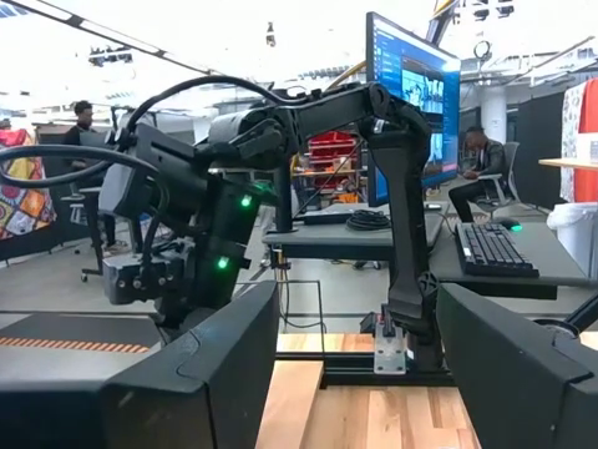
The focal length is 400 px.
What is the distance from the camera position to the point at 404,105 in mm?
505

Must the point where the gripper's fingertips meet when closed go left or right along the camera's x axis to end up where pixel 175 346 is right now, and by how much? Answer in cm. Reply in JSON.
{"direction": "left", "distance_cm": 3.7}

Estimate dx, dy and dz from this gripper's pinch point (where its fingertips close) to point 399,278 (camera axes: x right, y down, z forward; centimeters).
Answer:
(13.4, 6.1, 48.9)

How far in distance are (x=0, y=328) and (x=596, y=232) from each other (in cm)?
464.7

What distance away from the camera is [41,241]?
5.330 m

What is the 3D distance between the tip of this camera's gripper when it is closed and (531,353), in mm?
49

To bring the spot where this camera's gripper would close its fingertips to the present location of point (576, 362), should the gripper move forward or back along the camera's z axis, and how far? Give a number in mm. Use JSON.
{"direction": "back", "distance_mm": 48}

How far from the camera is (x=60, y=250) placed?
561.3 centimetres

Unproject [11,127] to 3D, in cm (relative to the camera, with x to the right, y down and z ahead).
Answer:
(-349.1, -117.6, 510.0)

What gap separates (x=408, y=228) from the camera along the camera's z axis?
1.859ft

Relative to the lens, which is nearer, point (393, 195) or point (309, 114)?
point (309, 114)

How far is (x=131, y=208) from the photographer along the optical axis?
31.4 cm

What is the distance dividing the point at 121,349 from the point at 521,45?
507.5cm

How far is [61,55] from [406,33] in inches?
219.30

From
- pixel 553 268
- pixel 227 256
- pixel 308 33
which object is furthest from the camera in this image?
pixel 308 33

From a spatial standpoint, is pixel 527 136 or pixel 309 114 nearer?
pixel 309 114

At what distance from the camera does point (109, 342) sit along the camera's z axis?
2883 millimetres

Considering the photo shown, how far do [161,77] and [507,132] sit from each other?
14.855 ft

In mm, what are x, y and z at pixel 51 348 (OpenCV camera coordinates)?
(-1711, 862, 2875)

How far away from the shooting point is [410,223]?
0.563 meters

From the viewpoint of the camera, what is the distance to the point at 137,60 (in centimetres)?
535.1

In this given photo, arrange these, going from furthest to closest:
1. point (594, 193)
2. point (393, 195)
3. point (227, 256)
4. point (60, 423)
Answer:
point (594, 193) > point (393, 195) > point (227, 256) > point (60, 423)

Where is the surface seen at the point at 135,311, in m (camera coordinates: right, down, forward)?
(-1.354, 0.721, 3.420)

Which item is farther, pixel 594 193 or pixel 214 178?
pixel 594 193

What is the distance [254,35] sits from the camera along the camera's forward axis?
4865 mm

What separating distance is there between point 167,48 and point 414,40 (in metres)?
4.180

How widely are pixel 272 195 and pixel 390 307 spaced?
319mm
